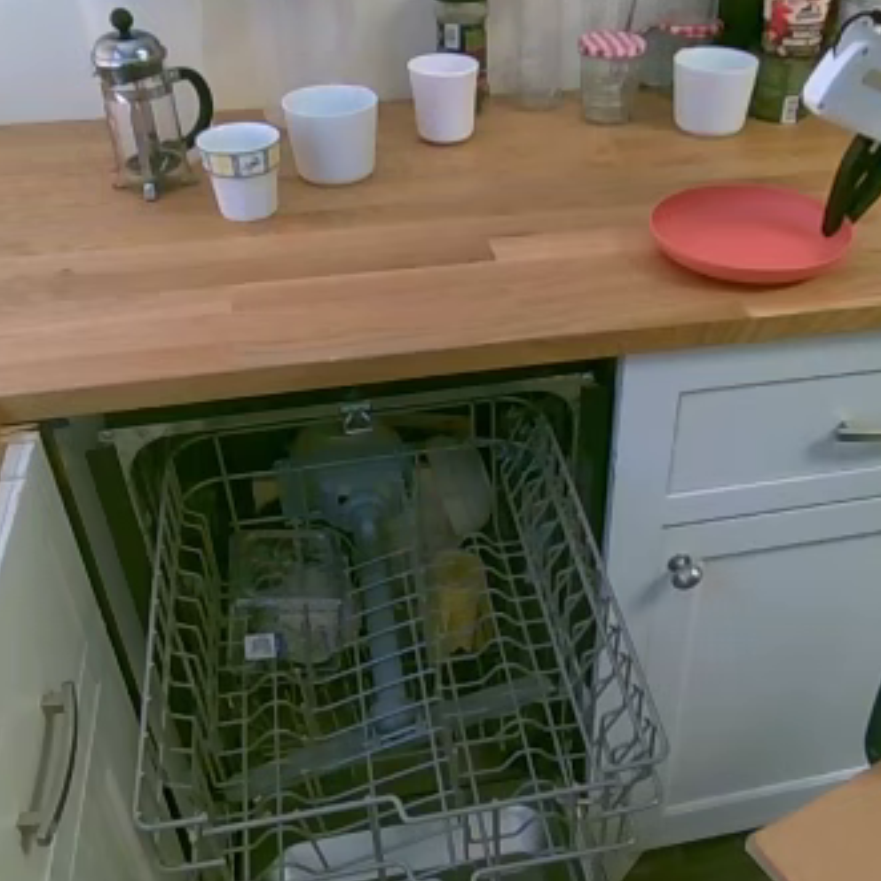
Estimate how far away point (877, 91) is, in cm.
91.1
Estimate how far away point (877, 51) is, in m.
0.887
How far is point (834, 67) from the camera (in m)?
0.898
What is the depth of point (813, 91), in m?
0.916
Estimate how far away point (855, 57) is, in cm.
88.7
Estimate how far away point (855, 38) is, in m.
0.890
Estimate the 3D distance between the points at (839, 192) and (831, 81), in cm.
12.5
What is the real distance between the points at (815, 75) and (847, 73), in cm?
3.2
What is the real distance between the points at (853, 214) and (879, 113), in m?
0.102
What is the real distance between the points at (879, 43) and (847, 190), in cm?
13.8
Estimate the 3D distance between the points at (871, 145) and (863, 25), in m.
0.110
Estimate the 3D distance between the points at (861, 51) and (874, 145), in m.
0.096
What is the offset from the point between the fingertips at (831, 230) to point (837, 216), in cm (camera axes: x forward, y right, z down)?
-2.1, -0.2, -0.8
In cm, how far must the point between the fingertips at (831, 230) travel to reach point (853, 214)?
2.7
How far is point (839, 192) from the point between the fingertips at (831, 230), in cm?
3.9
